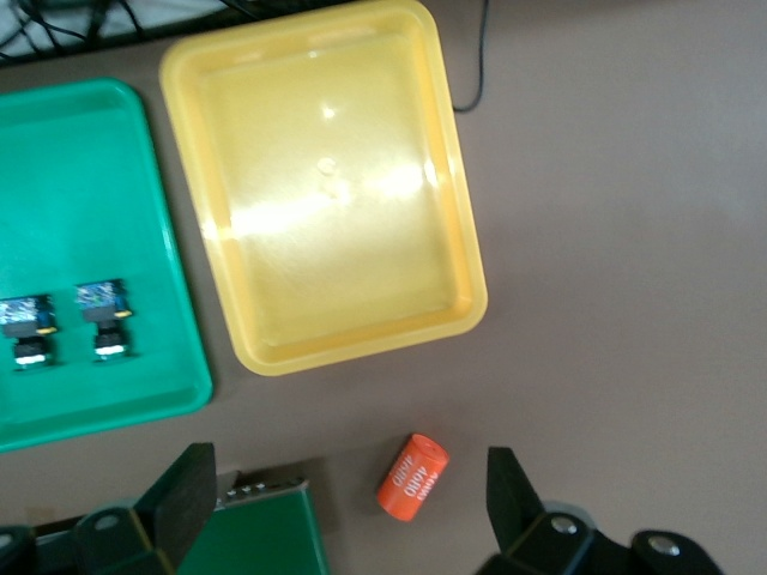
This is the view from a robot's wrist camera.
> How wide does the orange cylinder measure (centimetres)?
About 4.5 cm.
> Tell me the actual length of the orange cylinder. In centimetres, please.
About 8.7 cm.
